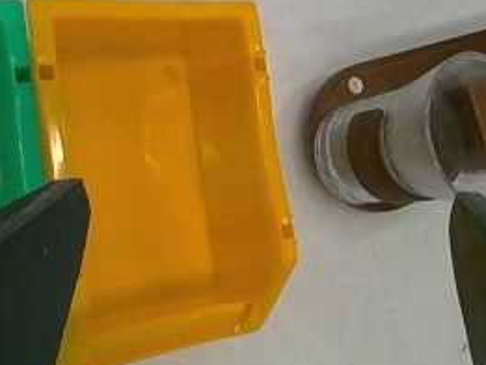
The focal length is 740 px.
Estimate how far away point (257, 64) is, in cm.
38.4
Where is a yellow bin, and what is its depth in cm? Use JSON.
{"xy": [155, 110], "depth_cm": 42.9}
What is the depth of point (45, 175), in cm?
31.8
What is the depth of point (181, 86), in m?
0.440
